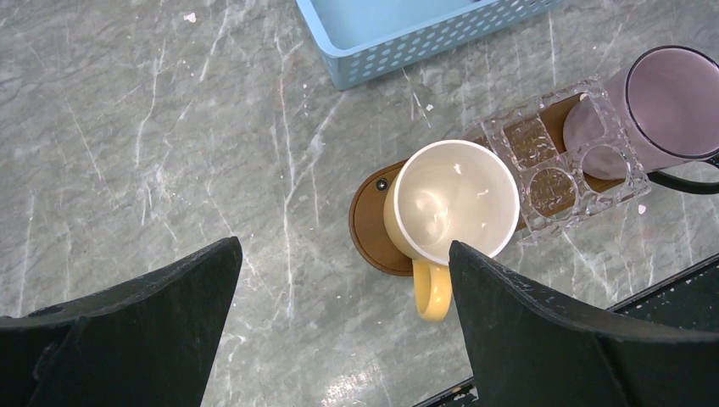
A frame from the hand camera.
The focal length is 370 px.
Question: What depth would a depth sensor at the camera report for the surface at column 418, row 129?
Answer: ~36.9 cm

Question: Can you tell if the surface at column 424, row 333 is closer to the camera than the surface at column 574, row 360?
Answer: no

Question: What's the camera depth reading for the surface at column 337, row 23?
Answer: ~37.7 cm

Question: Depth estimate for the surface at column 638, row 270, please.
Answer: ~36.6 cm

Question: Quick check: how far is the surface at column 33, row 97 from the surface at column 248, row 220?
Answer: ~23.7 cm

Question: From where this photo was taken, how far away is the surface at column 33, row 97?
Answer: ~34.5 cm

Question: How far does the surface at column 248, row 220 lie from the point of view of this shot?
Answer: ~34.4 cm

